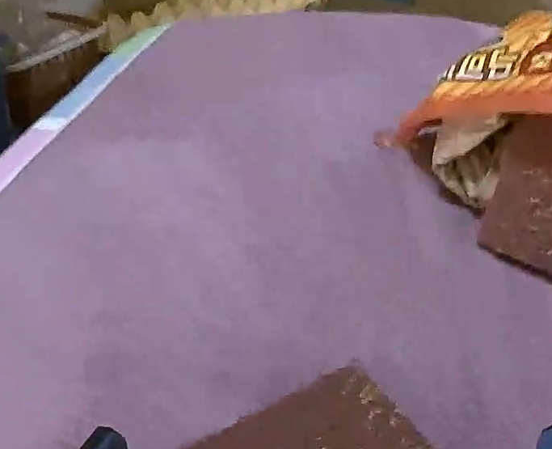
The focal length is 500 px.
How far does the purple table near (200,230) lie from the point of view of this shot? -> I'd say 20.0 centimeters.
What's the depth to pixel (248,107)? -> It's about 28.3 centimeters away.
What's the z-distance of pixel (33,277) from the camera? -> Its depth is about 18.9 centimeters.
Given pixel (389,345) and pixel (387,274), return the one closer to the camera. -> It's pixel (389,345).
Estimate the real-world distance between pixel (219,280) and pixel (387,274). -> Just about 6.0 centimeters.
